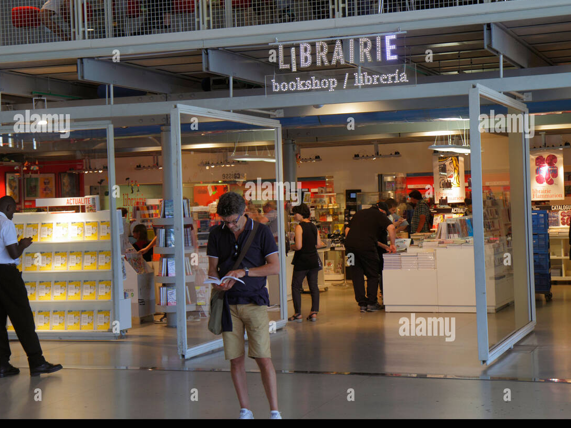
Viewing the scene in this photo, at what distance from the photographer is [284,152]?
14.3 m

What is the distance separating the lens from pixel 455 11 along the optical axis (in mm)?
8267

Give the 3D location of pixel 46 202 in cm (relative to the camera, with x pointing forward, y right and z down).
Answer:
(915, -299, -15)

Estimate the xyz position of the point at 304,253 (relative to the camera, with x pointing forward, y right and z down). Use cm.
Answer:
(1000, 26, 54)

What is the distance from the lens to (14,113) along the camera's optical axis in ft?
30.8

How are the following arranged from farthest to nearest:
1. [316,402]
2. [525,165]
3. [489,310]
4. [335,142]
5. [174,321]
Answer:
[335,142], [174,321], [525,165], [489,310], [316,402]

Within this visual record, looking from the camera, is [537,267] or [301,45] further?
[537,267]

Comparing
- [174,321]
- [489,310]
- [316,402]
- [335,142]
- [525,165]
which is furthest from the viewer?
[335,142]

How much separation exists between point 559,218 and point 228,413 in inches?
416

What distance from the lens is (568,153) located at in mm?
17069

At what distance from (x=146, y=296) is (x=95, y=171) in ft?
7.10

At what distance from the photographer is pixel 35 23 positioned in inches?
385

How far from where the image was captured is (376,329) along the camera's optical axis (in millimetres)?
9242

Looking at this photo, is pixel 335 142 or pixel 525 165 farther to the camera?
pixel 335 142

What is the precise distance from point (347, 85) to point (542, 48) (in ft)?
10.5

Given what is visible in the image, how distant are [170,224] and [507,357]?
428 cm

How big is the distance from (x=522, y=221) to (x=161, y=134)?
5.14 meters

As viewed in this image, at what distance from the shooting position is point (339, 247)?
1510 centimetres

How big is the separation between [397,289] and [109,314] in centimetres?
404

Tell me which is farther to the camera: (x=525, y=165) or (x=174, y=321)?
(x=174, y=321)

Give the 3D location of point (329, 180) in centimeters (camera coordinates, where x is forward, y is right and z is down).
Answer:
(1913, 113, -87)

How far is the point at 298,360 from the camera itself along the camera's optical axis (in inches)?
291

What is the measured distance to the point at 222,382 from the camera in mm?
6526
